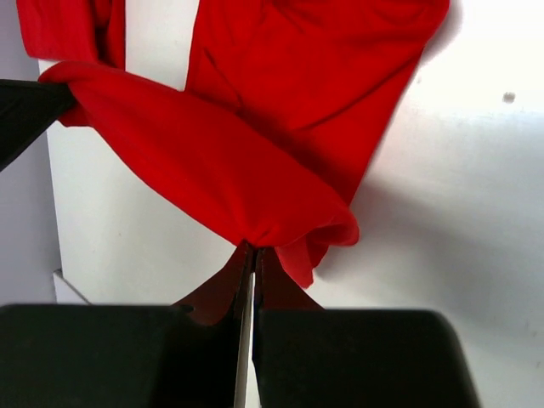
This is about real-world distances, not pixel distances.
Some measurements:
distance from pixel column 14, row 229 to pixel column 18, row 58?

around 33.2 centimeters

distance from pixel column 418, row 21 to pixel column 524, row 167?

around 11.5 centimeters

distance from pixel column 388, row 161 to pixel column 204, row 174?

around 14.8 centimeters

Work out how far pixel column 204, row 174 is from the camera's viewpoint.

around 18.0 centimeters

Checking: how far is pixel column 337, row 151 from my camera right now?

around 27.5 centimeters

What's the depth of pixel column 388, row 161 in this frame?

around 25.6 centimeters

